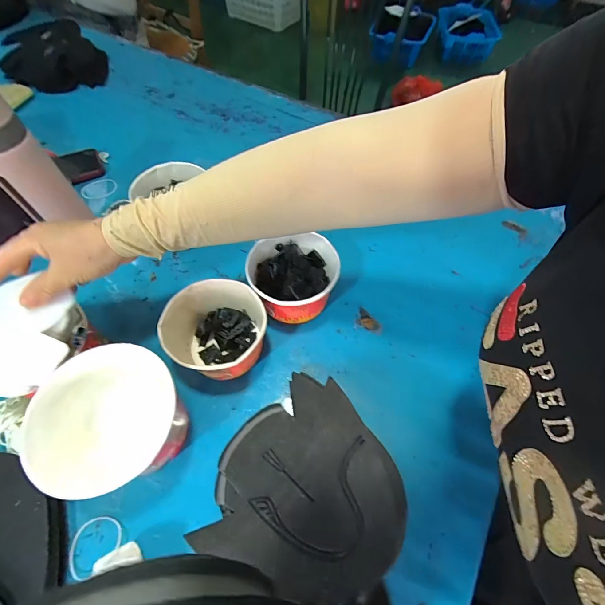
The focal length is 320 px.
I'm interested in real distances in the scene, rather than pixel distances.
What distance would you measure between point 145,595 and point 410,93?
7.293 ft

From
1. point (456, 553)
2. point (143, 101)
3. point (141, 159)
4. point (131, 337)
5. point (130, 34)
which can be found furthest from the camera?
point (130, 34)

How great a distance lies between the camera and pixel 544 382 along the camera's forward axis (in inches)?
7.73

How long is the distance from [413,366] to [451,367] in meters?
0.050

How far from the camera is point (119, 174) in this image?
598 mm

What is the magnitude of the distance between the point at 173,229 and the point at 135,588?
0.252 meters

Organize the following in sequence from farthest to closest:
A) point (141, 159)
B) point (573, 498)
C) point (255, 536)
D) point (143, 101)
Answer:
point (143, 101) > point (141, 159) > point (255, 536) > point (573, 498)

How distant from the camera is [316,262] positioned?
451 millimetres

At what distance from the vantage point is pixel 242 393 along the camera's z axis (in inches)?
16.28

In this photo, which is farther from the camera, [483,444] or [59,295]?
[483,444]

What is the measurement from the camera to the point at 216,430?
1.275 feet

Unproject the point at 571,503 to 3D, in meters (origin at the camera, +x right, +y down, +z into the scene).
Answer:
(0.144, 0.108, 0.169)

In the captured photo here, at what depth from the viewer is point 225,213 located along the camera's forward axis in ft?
0.925

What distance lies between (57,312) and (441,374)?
0.456m

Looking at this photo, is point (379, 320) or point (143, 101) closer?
point (379, 320)

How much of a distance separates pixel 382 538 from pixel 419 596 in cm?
7.5

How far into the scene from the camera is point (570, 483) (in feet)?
0.560

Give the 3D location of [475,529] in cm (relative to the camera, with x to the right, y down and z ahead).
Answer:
(18.6, 24.4, 33.9)

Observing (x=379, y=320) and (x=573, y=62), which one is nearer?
(x=573, y=62)

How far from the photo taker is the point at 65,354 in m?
0.321

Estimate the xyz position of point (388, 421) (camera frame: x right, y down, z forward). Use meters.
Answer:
(0.108, 0.148, 0.393)

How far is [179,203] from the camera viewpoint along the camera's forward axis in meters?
0.282

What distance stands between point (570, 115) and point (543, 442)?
18.6 cm
